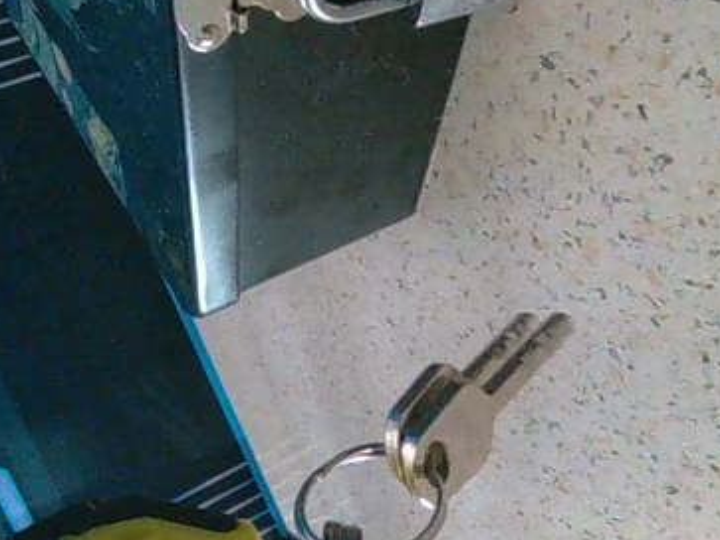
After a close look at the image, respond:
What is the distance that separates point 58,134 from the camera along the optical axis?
744 millimetres

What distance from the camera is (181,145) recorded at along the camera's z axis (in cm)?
18.1

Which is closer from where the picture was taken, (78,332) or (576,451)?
(576,451)

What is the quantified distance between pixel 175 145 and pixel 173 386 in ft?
2.02

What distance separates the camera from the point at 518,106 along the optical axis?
0.21 m

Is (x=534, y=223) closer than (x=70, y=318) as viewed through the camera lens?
Yes

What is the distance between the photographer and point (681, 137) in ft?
0.55

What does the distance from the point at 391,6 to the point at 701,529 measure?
157 millimetres

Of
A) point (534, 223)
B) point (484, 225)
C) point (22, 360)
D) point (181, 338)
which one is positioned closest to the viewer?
point (534, 223)

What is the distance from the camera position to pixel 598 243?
7.91 inches

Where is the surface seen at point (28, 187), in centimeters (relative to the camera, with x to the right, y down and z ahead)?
(-31.2, -7.7, 72.8)

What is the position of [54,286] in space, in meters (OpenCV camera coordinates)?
(-0.290, 0.016, 0.728)

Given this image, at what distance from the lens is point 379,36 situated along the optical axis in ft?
0.63

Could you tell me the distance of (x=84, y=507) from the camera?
172 millimetres

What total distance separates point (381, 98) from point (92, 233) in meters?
0.60

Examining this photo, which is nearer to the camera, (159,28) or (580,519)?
(159,28)

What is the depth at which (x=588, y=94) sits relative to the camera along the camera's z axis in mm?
186

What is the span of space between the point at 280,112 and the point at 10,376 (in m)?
0.61

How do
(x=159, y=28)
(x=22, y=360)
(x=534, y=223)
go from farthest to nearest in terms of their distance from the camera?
(x=22, y=360), (x=534, y=223), (x=159, y=28)

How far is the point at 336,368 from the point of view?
0.41 metres

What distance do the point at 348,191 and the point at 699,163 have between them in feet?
0.34

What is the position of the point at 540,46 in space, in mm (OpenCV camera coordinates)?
(43, -53, 193)

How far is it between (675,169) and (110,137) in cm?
16.4
